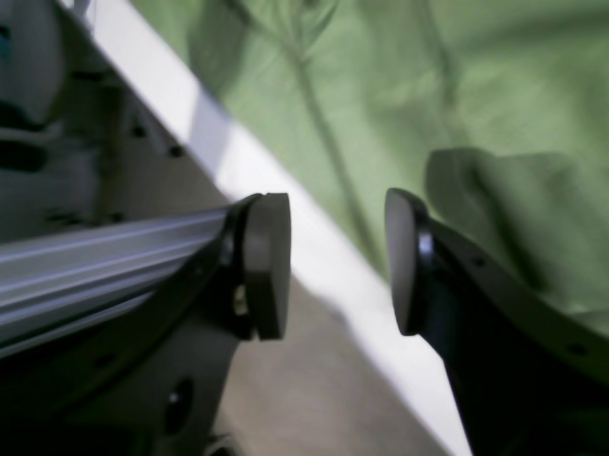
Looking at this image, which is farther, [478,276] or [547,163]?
[547,163]

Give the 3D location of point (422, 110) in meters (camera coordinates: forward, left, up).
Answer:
(0.189, -0.066, 0.066)

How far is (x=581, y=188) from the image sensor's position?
0.480 ft

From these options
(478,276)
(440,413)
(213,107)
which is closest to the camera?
(478,276)

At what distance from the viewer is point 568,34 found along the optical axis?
141mm

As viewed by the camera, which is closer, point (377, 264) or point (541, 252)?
point (541, 252)

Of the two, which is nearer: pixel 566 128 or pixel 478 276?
pixel 478 276

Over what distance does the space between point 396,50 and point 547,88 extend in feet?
0.271

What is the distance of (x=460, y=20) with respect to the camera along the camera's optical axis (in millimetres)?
168

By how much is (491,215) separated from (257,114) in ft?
0.614

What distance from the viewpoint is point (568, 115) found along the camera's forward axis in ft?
0.477

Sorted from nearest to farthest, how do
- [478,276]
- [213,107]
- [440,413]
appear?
[478,276] < [440,413] < [213,107]

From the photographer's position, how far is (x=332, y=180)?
240 mm

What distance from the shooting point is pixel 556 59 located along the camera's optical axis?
0.145 m

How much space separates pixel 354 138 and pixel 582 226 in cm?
13.3

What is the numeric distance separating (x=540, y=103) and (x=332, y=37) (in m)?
0.130

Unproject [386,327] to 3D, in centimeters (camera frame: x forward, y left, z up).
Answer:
(23.1, -5.6, -6.8)

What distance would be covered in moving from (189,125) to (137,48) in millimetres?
118

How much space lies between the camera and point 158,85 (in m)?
0.361

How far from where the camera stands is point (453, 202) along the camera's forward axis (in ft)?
0.610

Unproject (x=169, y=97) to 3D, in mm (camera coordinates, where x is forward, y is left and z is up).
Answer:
(352, 131, 128)

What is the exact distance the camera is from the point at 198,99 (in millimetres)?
321

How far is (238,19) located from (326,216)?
16.5 centimetres
